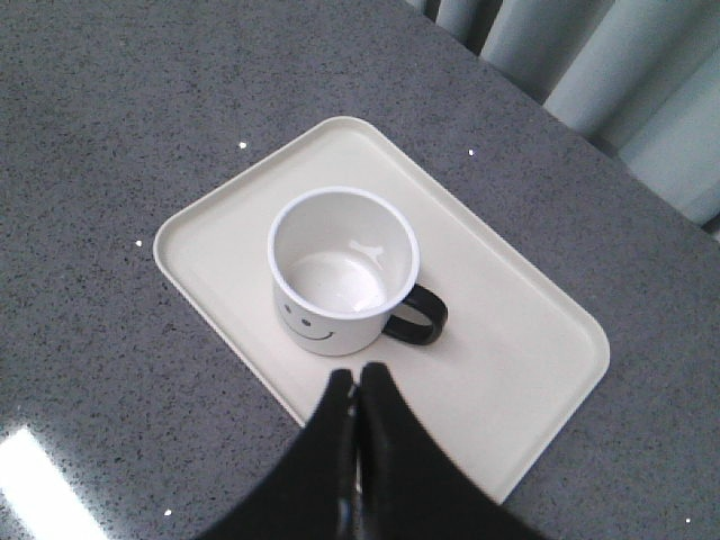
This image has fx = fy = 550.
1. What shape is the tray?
It is a rectangle with rounded corners.
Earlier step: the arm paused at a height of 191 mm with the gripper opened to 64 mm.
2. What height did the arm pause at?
191 mm
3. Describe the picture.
A white mug with a black handle and a smile drawn on it sits on a pale tray on a dark speckled surface.
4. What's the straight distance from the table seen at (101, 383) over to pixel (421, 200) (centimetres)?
27.7
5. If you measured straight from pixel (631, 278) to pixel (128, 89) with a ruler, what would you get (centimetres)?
45.8
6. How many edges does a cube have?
A cube has 12 edges.
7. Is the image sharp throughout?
No, the dark shape at the bottom centre looks blurry, while most of the rest is fairly clear.
